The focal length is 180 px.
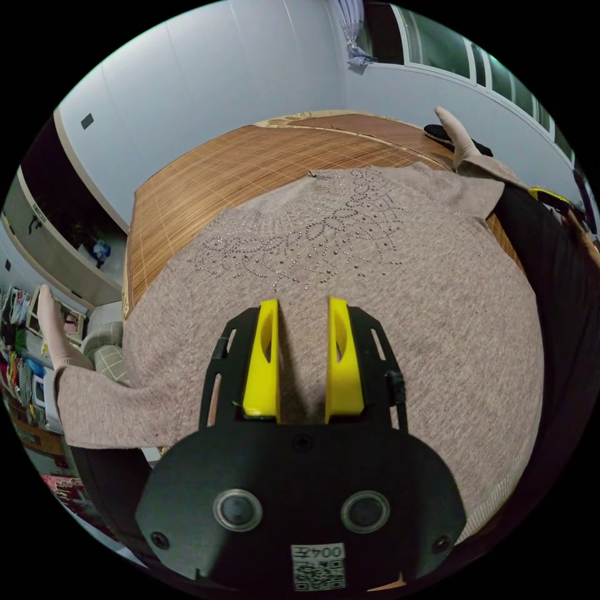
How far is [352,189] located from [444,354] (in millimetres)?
333

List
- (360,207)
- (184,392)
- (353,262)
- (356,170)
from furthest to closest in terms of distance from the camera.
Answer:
(356,170), (360,207), (353,262), (184,392)

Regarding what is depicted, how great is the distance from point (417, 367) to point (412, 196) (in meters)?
0.34

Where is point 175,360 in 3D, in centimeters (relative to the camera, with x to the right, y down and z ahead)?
(-16.7, 7.3, 19.1)

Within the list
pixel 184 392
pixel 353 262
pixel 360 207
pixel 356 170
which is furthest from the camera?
pixel 356 170

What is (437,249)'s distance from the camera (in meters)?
0.23

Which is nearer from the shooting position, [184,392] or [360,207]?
[184,392]

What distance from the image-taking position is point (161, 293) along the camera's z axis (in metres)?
0.24

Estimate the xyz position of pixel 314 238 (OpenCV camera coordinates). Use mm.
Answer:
(20, -101, 256)

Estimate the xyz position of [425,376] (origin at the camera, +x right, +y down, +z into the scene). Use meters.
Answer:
(0.140, 0.081, 0.161)

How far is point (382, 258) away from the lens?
23.2 centimetres

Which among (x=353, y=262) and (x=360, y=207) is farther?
(x=360, y=207)

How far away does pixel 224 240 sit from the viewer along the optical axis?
0.906 ft

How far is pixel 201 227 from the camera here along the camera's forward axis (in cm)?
31.6

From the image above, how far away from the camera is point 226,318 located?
212 millimetres

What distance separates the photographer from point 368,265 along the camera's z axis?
22.9 cm

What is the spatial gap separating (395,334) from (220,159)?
884mm

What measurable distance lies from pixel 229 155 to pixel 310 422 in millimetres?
920

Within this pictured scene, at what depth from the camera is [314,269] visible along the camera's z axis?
9.19 inches

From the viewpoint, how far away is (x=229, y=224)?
0.29 meters

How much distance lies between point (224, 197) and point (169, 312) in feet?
1.00

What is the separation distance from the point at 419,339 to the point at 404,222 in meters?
0.20

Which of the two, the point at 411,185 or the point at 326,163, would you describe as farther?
the point at 326,163
